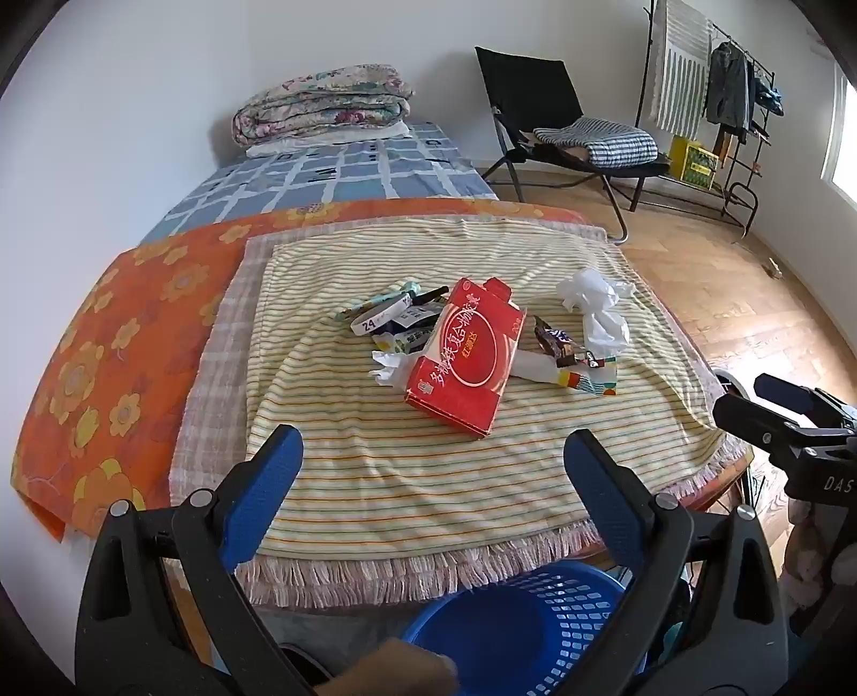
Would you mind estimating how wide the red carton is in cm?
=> 7.8 centimetres
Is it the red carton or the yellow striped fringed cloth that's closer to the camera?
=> The yellow striped fringed cloth
